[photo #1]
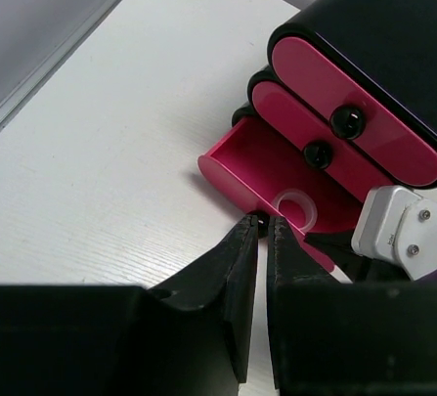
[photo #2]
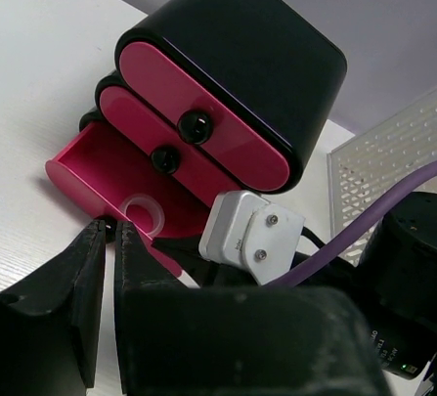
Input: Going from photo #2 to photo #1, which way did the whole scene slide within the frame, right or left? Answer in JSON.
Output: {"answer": "right"}
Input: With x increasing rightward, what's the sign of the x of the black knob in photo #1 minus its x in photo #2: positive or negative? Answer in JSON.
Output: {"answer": "positive"}
